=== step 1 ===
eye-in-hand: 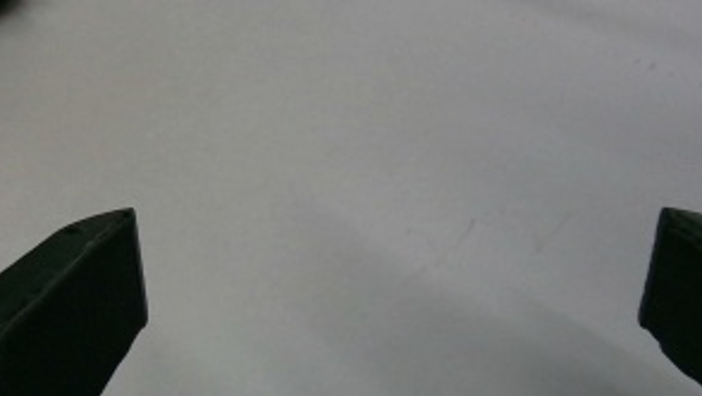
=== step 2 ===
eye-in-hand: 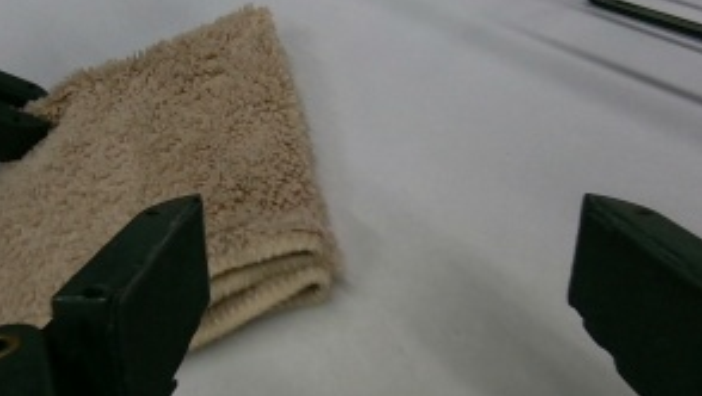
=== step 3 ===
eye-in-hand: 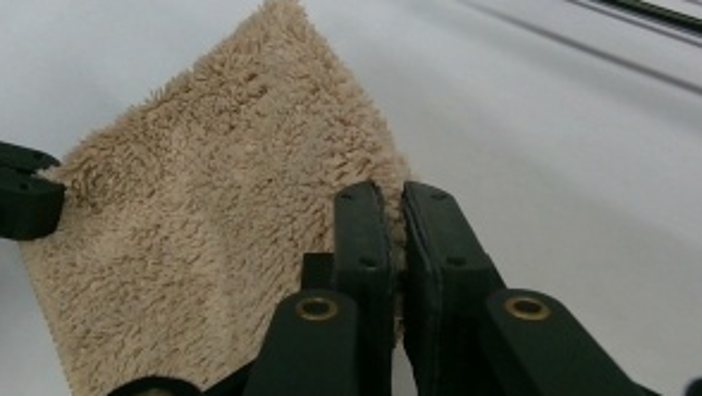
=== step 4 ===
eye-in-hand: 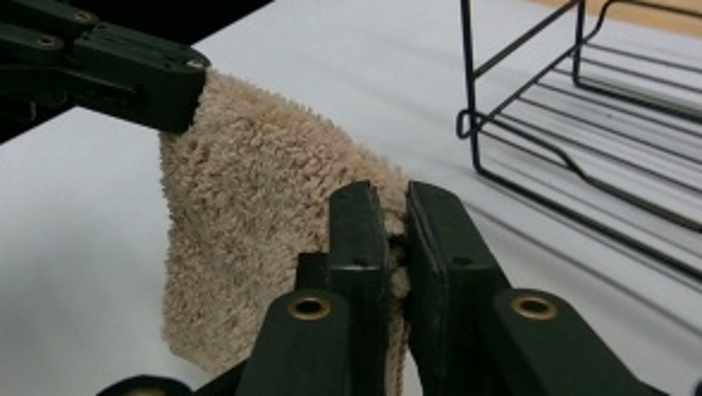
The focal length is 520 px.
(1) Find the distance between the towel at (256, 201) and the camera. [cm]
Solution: 16
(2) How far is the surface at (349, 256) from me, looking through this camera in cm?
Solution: 8
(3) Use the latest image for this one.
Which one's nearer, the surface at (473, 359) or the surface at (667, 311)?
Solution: surface at (473, 359)
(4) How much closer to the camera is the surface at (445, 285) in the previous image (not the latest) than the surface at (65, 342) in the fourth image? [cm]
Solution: 20
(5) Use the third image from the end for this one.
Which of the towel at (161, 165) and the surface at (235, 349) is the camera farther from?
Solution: towel at (161, 165)
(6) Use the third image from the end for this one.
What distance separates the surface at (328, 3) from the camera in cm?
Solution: 23
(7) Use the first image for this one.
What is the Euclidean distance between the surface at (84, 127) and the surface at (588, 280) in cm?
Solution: 19
